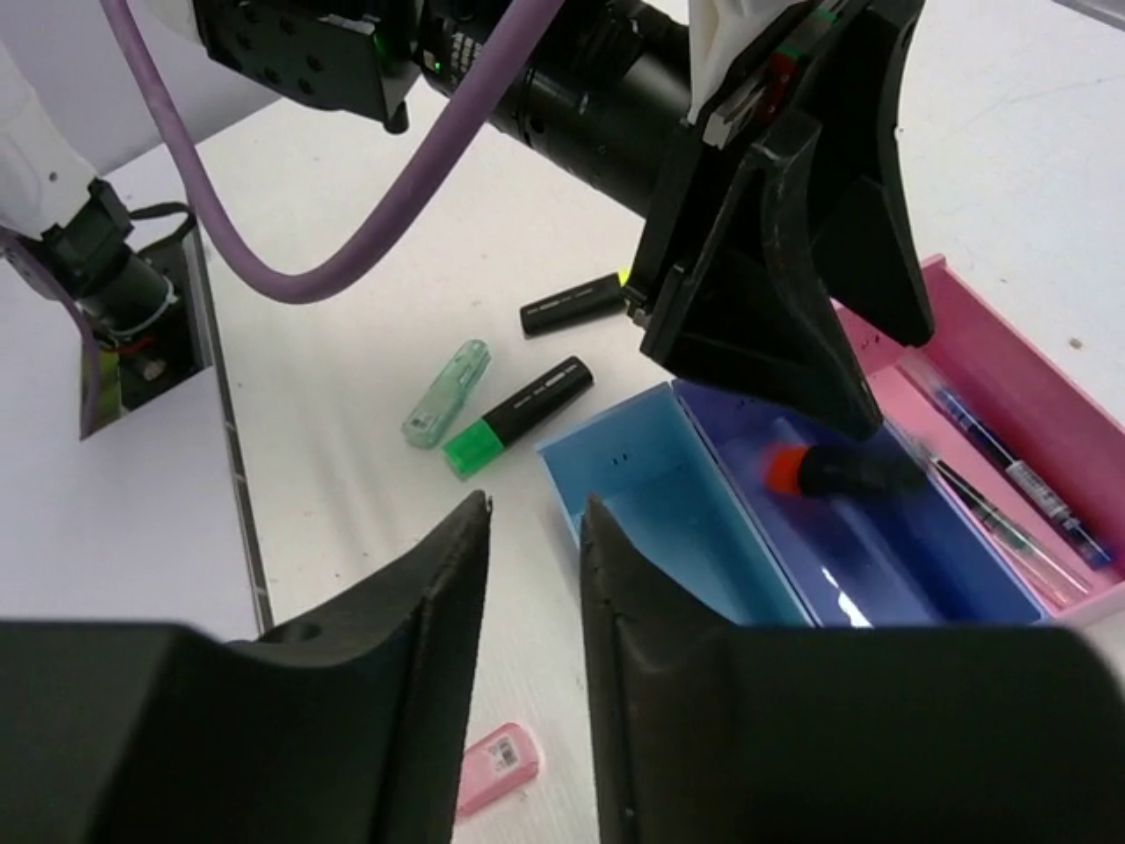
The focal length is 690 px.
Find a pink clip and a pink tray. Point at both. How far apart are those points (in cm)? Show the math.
Pink clip: at (501, 760), depth ≈ 32.9 cm
Pink tray: at (1013, 387), depth ≈ 32.5 cm
Offset in the image plane ≈ 30.3 cm
Depth offset = 32.9 - 32.5 = 0.4 cm
Straight-line distance = sqrt(offset in the image plane^2 + depth offset^2) = sqrt(30.3^2 + 0.4^2) = 30.3 cm
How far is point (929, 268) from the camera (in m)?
0.336
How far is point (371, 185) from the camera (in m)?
0.634
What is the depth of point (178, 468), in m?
0.508
